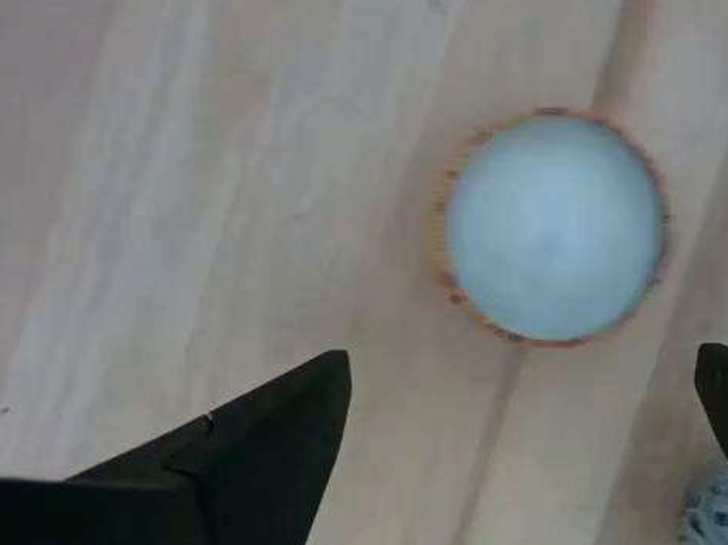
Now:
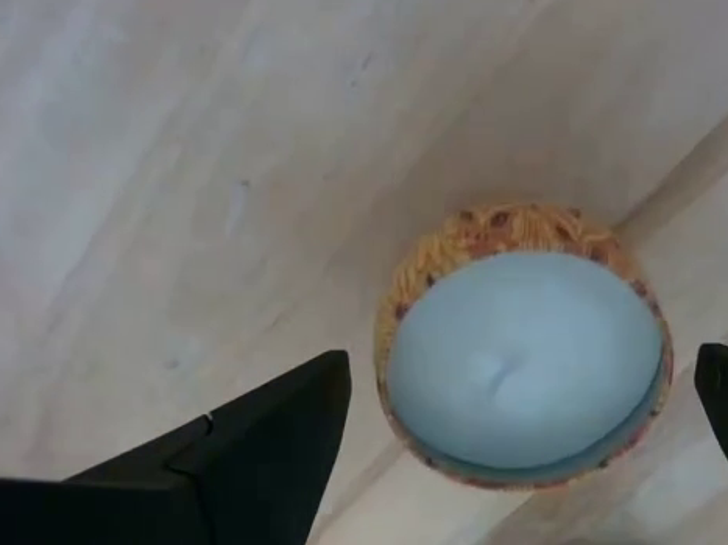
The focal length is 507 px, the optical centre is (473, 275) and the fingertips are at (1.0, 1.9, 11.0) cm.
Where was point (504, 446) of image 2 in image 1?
[568, 318]
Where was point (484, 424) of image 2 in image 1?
[544, 306]
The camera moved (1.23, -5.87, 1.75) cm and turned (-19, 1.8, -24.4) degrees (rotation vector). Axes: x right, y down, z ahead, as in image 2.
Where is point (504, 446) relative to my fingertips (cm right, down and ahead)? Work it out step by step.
Same point in image 1: (568, 318)
Lens distortion: small
With the camera's turn undone = (568, 318) rotated by (19, -1.8, 24.4) degrees = (563, 186)
Parallax in y = 186 - 446 = -260 px
Pixels from centre = 186 - 275 = -89 px
Depth = (focal length * move down - pixels from centre * move ahead) / parallax = (507 * (-5.87) - (-89) * 1.75) / (-260) = (-2976.09 - (-155.75)) / (-260) = -2820.34 / (-260) = 10.8 cm
Right of the camera = (x - centre x) * depth / focal length = (504 - 473) * 10.8 / 507 = 0.7 cm
Down from the camera = (y - centre y) * depth / focal length = (446 - 275) * 10.8 / 507 = 3.6 cm
Offset = (right, down, depth) - fingertips = (0.7, 3.6, 10.8) - (1.0, 1.9, 11.0) = (-0.3, 1.7, -0.2) cm
Between the fingers? maybe
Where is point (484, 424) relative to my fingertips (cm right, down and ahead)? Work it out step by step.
Same point in image 1: (544, 306)
Lens distortion: small
With the camera's turn undone = (544, 306) rotated by (19, -1.8, 24.4) degrees = (546, 164)
Parallax in y = 164 - 424 = -260 px
Pixels from centre = 164 - 275 = -111 px
Depth = (focal length * move down - pixels from centre * move ahead) / parallax = (507 * (-5.87) - (-111) * 1.75) / (-260) = (-2976.09 - (-194.25)) / (-260) = -2781.84 / (-260) = 10.7 cm
Right of the camera = (x - centre x) * depth / focal length = (484 - 473) * 10.7 / 507 = 0.2 cm
Down from the camera = (y - centre y) * depth / focal length = (424 - 275) * 10.7 / 507 = 3.1 cm
Offset = (right, down, depth) - fingertips = (0.2, 3.1, 10.7) - (1.0, 1.9, 11.0) = (-0.8, 1.2, -0.3) cm
Between the fingers? maybe
